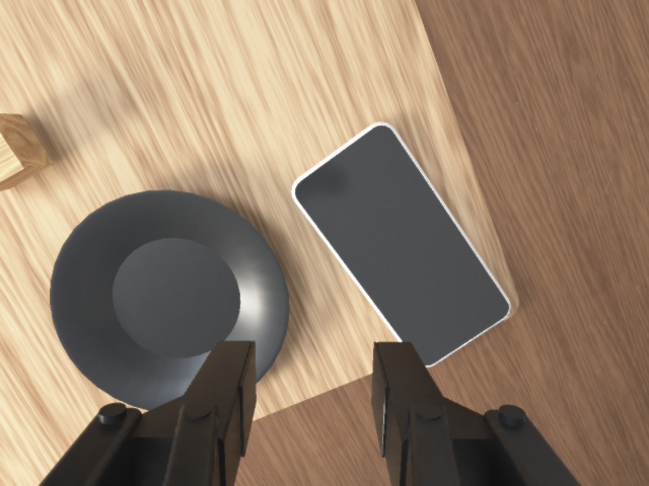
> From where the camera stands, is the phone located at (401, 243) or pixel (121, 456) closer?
pixel (121, 456)
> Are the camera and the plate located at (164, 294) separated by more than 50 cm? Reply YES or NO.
NO
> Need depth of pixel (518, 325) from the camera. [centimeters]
35.0 cm
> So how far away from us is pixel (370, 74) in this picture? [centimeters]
30.8 cm
